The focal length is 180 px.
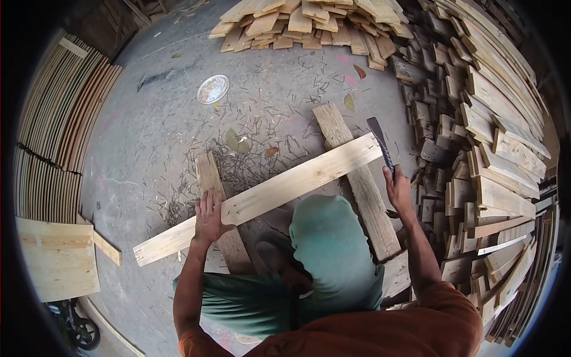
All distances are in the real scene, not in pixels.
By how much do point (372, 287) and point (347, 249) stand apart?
0.182 meters

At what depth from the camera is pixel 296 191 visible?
58.8 cm

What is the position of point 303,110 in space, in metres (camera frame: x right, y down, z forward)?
(0.044, -0.306, 0.780)

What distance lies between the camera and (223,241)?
0.589 metres

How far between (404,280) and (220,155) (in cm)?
91.6

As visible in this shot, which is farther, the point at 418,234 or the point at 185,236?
the point at 185,236

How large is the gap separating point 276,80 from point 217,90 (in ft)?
1.055

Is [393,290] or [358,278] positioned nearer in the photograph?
[358,278]

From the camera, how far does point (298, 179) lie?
0.593 metres

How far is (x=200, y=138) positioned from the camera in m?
0.785

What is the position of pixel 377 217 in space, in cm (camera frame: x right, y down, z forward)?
(29.4, 13.3, 58.3)

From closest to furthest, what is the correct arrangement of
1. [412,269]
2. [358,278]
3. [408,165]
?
[358,278]
[412,269]
[408,165]

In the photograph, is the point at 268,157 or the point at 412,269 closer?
the point at 412,269

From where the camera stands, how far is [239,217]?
58.4 centimetres

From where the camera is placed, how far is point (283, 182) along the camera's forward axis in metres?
0.589

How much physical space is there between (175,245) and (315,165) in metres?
0.626

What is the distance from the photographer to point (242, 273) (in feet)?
1.829

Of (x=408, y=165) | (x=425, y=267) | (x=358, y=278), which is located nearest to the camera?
(x=358, y=278)

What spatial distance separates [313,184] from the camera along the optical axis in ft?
1.937

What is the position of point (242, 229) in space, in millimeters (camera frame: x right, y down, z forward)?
(-204, 199, 690)

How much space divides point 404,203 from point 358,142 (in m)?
0.297

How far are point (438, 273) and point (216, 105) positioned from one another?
1102 millimetres

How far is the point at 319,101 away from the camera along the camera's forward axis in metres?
0.792
